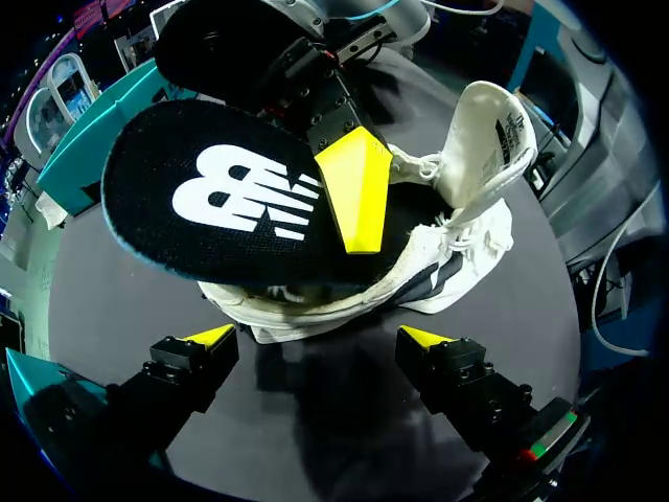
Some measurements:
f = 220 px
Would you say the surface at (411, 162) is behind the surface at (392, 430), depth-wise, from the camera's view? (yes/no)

no

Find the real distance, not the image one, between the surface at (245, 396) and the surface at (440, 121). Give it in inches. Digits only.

19.1

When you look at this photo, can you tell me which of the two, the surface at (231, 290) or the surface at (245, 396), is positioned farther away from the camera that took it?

surface at (245, 396)

